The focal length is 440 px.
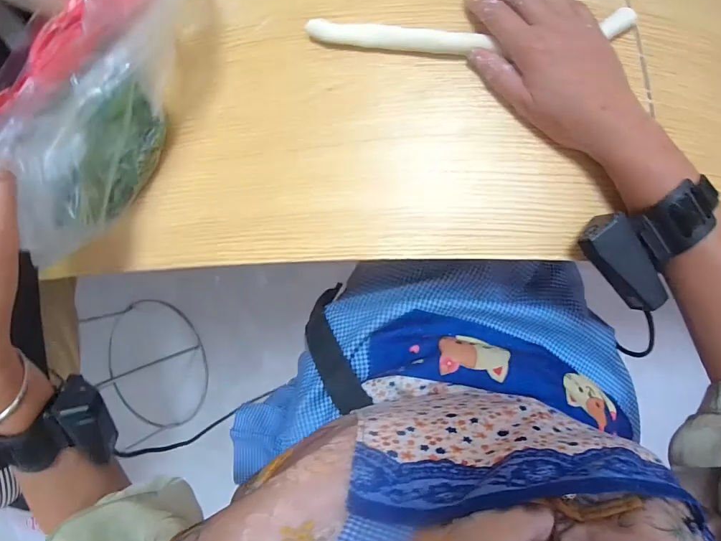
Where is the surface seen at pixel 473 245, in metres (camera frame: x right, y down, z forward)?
(0.077, -0.018, 0.295)

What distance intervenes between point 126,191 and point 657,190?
0.388 meters

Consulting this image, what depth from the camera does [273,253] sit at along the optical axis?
0.321m

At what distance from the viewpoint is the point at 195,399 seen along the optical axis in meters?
1.051

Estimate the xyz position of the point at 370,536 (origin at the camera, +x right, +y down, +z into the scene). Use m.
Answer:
(0.004, 0.114, 0.165)

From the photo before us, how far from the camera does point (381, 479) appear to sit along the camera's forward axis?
195 mm

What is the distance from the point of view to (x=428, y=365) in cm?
35.8

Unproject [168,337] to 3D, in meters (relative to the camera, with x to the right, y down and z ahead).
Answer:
(-0.512, 0.167, 1.087)

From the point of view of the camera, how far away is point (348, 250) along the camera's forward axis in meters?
0.312

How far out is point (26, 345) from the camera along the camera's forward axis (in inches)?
12.68

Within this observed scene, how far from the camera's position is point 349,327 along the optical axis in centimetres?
40.4

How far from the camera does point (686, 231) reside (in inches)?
8.51

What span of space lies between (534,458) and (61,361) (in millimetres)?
749

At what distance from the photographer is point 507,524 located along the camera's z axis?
0.152 meters
